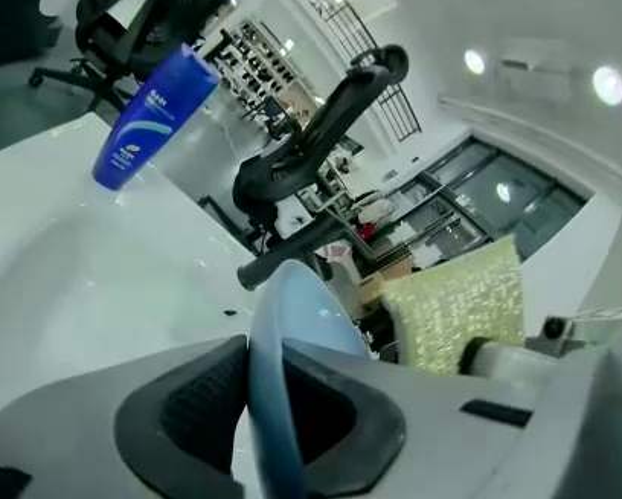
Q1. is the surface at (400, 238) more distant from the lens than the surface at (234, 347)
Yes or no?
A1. yes

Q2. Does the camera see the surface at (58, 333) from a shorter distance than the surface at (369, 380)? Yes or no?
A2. no

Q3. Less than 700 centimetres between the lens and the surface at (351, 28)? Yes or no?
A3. yes

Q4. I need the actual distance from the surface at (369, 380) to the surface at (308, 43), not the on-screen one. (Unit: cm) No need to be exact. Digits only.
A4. 619

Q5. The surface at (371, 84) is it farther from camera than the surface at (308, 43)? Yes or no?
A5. no

